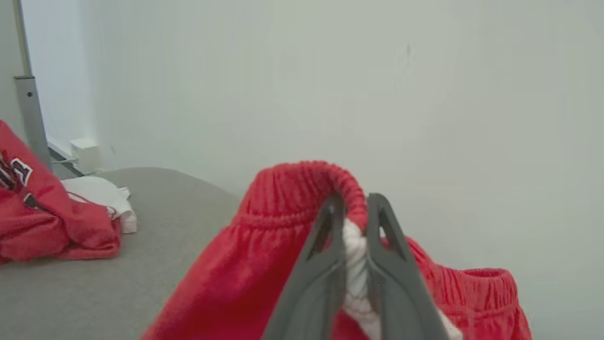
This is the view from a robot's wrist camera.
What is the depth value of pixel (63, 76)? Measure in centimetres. 113.8 centimeters.
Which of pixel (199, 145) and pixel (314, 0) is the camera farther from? Pixel (199, 145).
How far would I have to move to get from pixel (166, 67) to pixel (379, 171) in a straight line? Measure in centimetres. 57.9 centimeters.
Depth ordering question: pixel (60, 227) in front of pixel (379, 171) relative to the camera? Yep.
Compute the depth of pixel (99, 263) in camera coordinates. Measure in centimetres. 38.7 centimeters.
